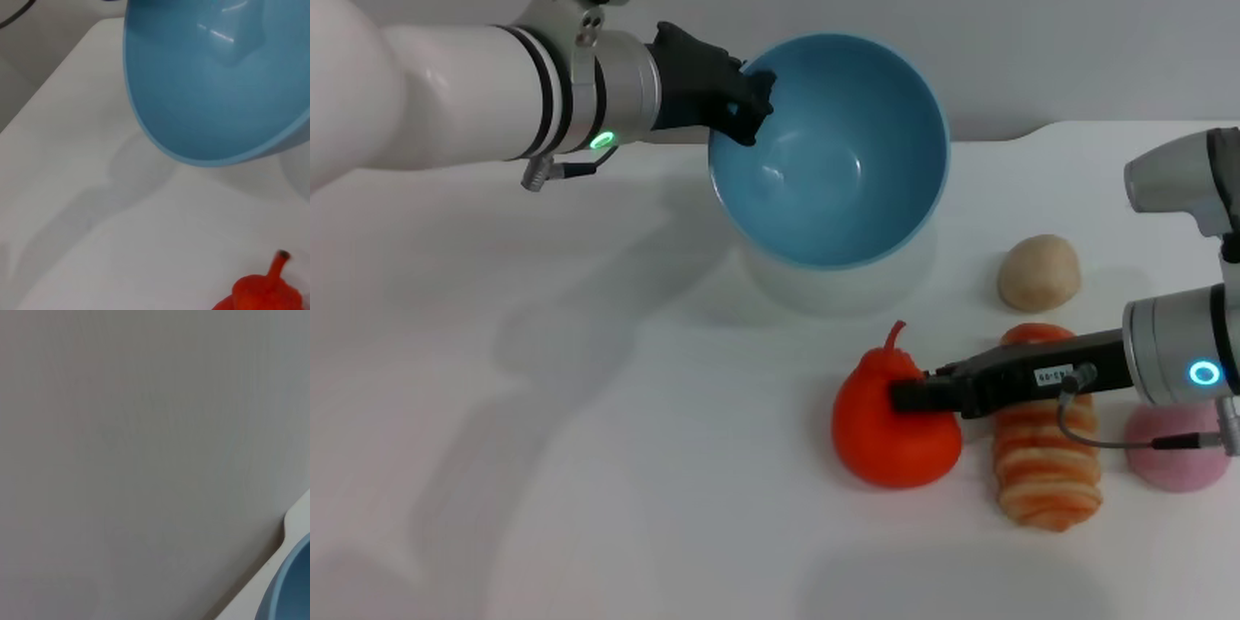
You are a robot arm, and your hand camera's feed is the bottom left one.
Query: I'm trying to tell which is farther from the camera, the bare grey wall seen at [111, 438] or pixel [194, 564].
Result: Pixel [194, 564] is further.
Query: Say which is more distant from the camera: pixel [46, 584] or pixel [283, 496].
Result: Pixel [283, 496] is further away.
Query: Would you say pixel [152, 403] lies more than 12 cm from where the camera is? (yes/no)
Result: Yes.
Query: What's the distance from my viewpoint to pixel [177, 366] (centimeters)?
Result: 27.9 cm.
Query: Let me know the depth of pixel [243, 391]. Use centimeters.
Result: Roughly 34.4 cm.
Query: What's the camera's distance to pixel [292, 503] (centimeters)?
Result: Close to 48.7 cm.
